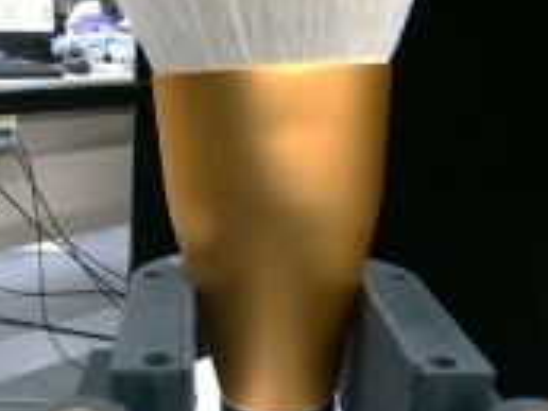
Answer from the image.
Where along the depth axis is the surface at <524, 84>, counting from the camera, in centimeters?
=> Around 105.8 centimeters
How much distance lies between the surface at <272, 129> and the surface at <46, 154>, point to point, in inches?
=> Around 67.1 inches
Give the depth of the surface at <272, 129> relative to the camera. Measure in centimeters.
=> Around 8.5 centimeters
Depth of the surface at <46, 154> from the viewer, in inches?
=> Around 66.5 inches
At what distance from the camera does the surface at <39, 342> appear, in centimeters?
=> Around 190.8 centimeters
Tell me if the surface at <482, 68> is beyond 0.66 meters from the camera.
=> Yes
